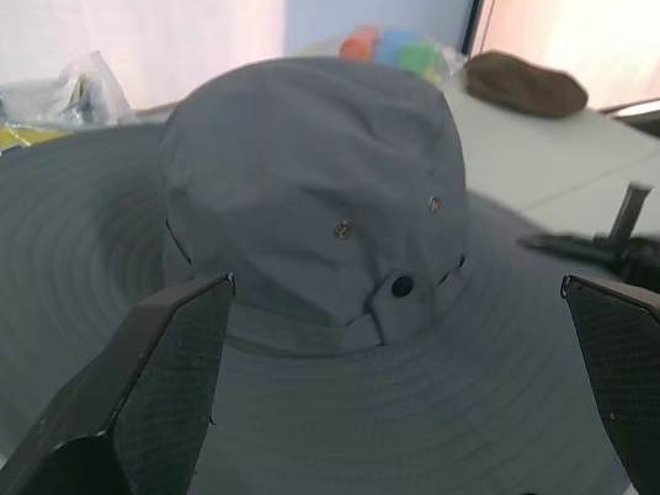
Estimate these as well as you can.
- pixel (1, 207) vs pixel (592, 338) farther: pixel (1, 207)
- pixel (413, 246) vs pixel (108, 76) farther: pixel (108, 76)
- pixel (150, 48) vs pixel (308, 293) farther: pixel (150, 48)
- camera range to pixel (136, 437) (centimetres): 6.3
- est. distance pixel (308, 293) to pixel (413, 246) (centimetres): 5.1
